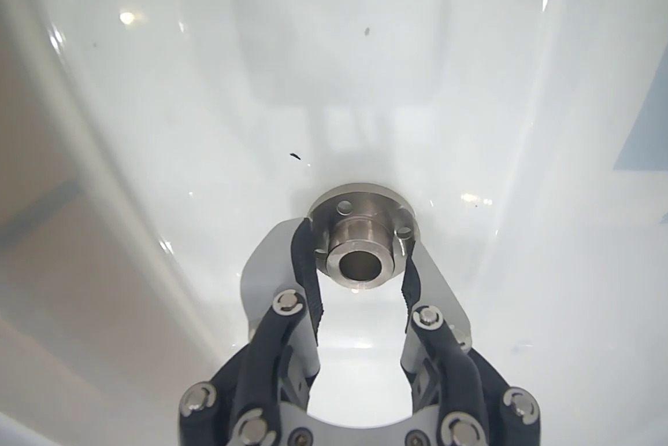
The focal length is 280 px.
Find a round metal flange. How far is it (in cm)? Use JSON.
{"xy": [366, 227], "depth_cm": 11.9}
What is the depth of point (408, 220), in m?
0.124
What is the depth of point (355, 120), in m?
0.107
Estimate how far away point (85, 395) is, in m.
0.115
